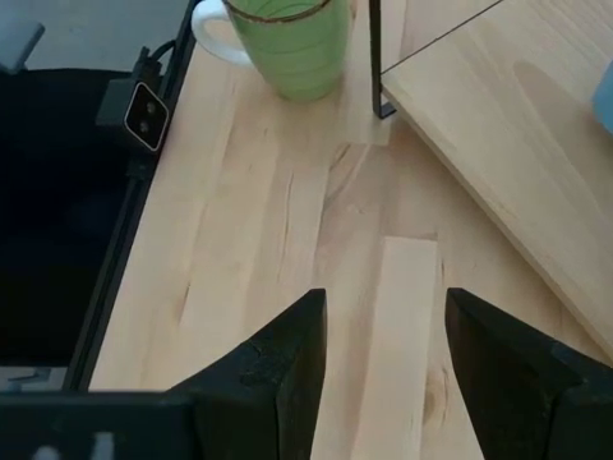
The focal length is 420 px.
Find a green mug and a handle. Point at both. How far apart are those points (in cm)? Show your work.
Green mug: pixel (291, 31), depth ≈ 27.5 cm
Handle: pixel (220, 51), depth ≈ 33.2 cm
Gap in the image plane ≈ 6.7 cm
Depth gap = 33.2 − 27.5 = 5.7 cm
Total distance = √(gap in the image plane² + depth gap²) = √(6.7² + 5.7²) = 8.8 cm
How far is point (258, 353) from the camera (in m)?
0.069
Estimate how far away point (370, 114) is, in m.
0.357
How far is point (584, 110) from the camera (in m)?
0.296
